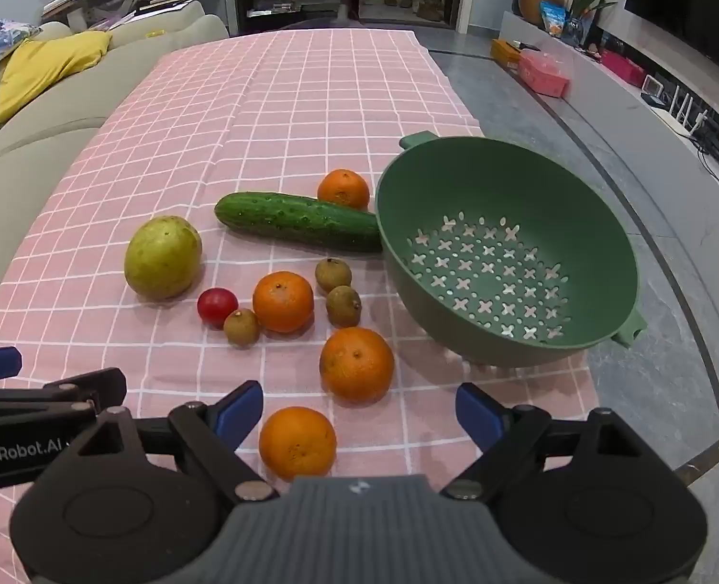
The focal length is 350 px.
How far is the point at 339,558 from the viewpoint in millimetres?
40

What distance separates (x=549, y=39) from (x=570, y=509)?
7.697 feet

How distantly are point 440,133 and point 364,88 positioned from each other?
0.167 meters

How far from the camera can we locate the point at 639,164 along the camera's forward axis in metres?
1.104

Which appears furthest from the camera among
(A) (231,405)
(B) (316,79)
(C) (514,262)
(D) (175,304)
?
(B) (316,79)

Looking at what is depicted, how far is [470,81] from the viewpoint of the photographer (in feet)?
4.977

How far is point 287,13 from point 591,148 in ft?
6.951

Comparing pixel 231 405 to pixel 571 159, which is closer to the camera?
pixel 231 405

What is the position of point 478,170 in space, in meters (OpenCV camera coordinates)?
(0.104, -0.107, 0.291)

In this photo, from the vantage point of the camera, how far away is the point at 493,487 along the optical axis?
0.185 feet

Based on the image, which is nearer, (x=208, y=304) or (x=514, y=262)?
(x=208, y=304)

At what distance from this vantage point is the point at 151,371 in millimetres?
232

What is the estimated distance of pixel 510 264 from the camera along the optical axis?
30.0cm

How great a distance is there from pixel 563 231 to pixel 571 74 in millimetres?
1840

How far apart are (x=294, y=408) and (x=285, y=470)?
0.037m

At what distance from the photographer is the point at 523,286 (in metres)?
0.288

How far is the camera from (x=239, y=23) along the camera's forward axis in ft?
6.377

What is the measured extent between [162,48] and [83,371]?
41.12 inches

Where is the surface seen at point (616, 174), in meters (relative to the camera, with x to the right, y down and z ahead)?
(1.046, -0.489, 1.131)

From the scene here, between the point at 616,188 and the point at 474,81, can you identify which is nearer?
the point at 616,188

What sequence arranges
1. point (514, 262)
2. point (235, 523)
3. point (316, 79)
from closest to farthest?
point (235, 523)
point (514, 262)
point (316, 79)

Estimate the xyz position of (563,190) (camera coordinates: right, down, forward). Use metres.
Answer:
(0.175, -0.088, 0.264)

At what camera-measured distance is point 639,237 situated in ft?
3.038
